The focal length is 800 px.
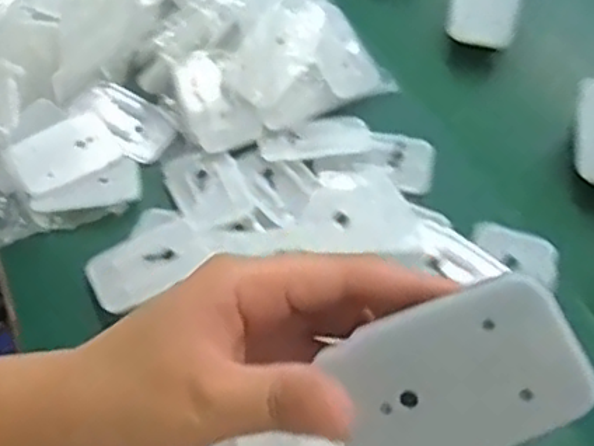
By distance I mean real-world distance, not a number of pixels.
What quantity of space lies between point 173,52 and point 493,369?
13.43 inches

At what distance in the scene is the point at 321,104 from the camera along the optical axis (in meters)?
0.533

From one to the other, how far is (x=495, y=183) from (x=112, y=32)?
0.266 m

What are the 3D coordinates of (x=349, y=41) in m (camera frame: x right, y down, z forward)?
(0.034, -0.123, 0.551)

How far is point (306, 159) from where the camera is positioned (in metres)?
0.511

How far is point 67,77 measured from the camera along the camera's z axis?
0.521 m

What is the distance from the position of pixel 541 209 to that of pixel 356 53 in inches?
6.02

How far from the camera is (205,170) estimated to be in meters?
0.502

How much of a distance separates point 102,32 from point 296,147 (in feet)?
0.506

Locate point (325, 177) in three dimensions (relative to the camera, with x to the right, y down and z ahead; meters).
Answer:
(0.016, -0.028, 0.502)

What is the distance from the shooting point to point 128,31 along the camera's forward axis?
1.761 ft

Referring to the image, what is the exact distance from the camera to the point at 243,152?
52.2cm

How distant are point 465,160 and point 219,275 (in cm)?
30.4

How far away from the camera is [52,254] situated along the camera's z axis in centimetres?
48.1

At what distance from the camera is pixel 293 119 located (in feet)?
1.734

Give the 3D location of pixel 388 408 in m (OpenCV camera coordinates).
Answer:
(0.025, 0.053, 0.240)

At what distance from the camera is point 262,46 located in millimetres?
520
